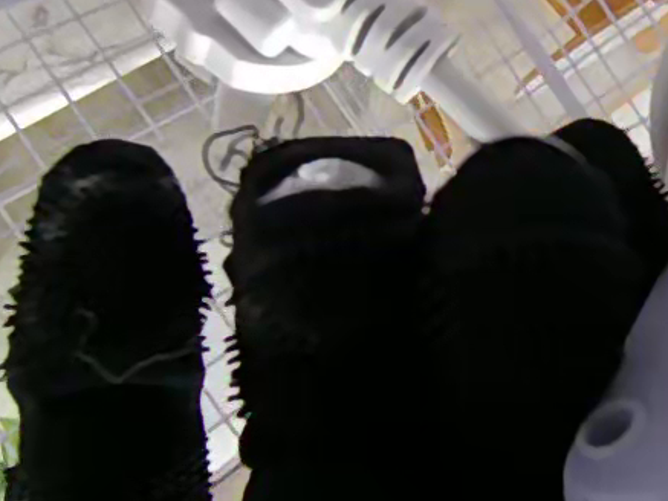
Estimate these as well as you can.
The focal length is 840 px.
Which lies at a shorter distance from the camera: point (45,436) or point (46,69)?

The closer one is point (45,436).

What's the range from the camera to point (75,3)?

Maybe 12.9 in.

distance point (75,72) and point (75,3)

About 2.6 in, straight-line.

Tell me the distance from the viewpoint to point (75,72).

Approximately 15.4 in.

